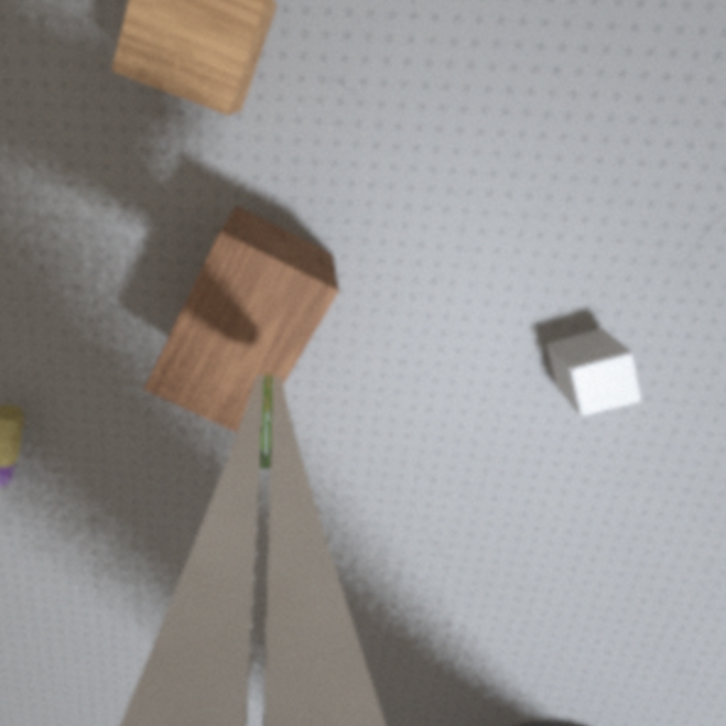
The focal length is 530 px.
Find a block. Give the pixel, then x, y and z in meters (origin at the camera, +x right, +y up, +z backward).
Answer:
(244, 317), at (-0.046, 0.019, -0.193)

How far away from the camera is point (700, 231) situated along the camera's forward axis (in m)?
0.244

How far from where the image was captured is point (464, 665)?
1.191 ft

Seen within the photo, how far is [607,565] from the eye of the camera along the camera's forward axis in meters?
0.331

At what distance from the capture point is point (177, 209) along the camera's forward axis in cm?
21.3

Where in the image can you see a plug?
(3, 445)

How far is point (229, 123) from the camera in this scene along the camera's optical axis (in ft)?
0.652

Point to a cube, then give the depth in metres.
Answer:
(194,28), 0.147 metres

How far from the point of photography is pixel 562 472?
29.9cm

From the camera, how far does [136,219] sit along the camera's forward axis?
213 millimetres

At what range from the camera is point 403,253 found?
235mm
